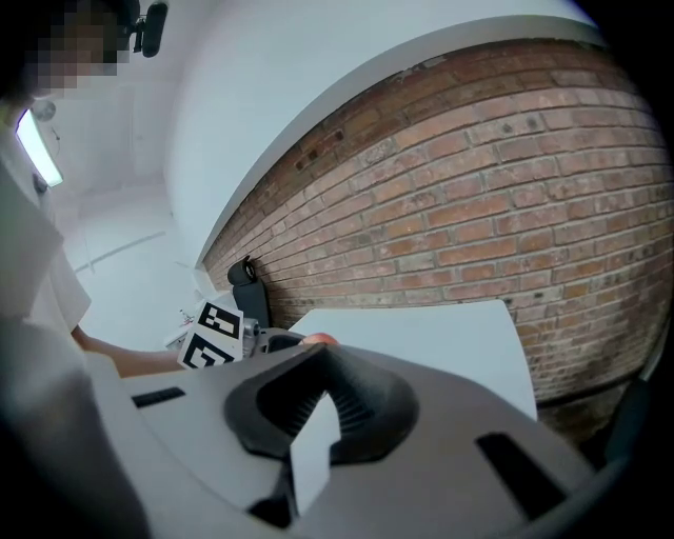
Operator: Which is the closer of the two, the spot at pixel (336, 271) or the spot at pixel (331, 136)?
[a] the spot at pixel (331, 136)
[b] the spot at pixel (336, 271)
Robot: [a] the spot at pixel (331, 136)
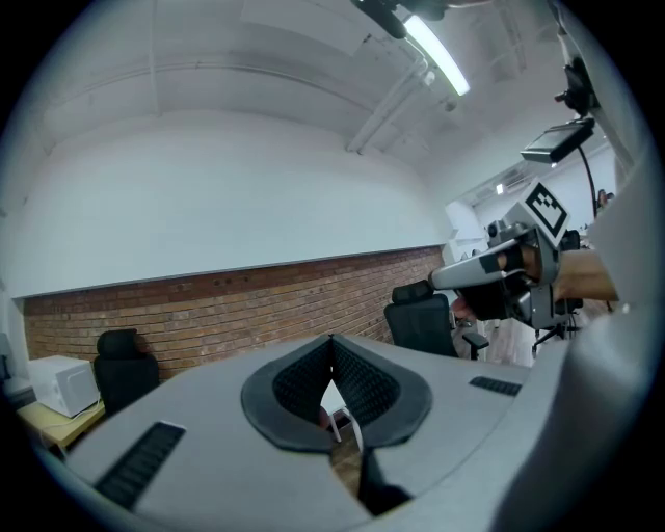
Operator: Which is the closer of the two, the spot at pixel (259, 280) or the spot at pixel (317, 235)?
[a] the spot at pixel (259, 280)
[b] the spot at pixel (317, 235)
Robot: [a] the spot at pixel (259, 280)
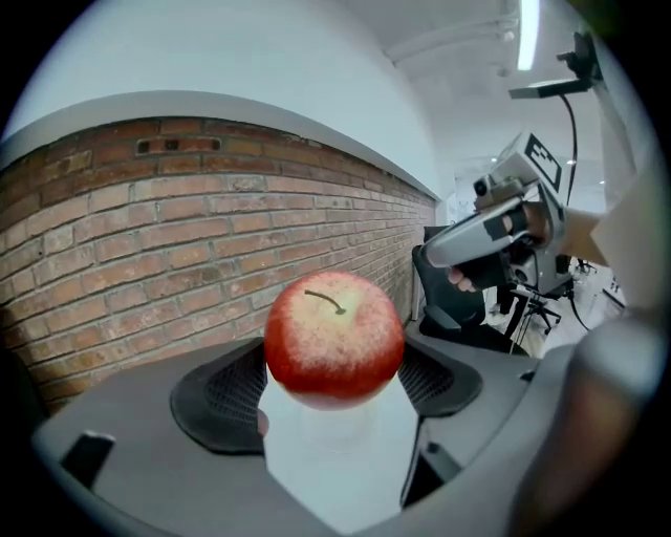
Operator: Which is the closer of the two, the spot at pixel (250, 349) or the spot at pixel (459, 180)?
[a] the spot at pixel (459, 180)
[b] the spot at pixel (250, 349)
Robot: [b] the spot at pixel (250, 349)
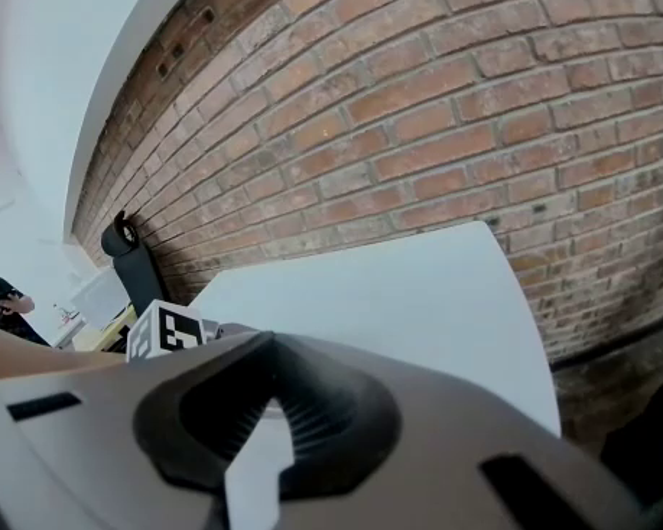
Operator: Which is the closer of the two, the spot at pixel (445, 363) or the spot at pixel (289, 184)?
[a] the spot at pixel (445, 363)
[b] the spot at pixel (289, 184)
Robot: [a] the spot at pixel (445, 363)
